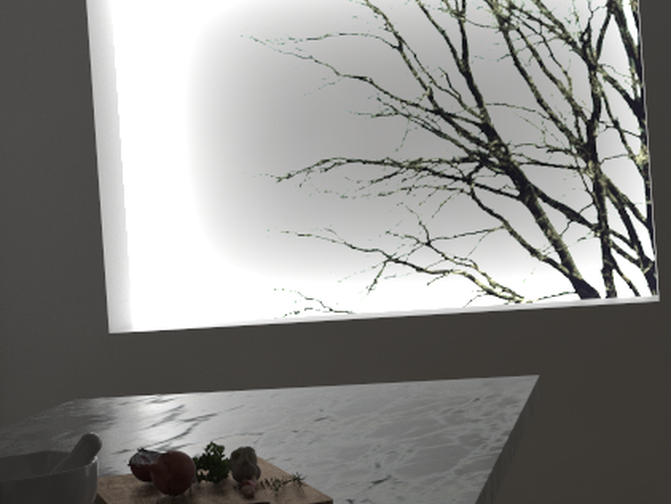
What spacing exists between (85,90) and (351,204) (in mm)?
955

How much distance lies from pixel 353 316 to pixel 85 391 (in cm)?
89

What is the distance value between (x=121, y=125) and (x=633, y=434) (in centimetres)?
205

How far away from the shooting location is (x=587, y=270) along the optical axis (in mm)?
4667

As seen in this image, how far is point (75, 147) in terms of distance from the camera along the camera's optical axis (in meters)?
4.59

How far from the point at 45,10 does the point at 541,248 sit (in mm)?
1785

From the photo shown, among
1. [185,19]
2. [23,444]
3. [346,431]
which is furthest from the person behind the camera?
[185,19]

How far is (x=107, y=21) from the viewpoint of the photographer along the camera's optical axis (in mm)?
4725

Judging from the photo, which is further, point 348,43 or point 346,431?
point 348,43

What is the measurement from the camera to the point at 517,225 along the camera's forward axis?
4.71 metres

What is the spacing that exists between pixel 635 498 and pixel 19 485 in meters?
3.11

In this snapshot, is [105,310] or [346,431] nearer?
[346,431]

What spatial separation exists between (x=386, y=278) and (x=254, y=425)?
2.63 m

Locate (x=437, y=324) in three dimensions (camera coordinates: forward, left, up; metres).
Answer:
(4.37, -0.32, -0.22)

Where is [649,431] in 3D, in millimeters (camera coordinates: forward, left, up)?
(4252, -953, -545)

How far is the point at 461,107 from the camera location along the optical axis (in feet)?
15.5

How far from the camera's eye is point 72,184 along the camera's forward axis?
4.60 metres

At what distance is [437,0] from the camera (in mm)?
4728

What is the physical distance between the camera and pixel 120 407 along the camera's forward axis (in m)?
2.54

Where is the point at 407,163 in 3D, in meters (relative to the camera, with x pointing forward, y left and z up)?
(4.78, -0.24, 0.30)

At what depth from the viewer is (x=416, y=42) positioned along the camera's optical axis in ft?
15.6

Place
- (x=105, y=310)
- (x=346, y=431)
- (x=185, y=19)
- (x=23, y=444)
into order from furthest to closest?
(x=185, y=19) > (x=105, y=310) > (x=23, y=444) > (x=346, y=431)
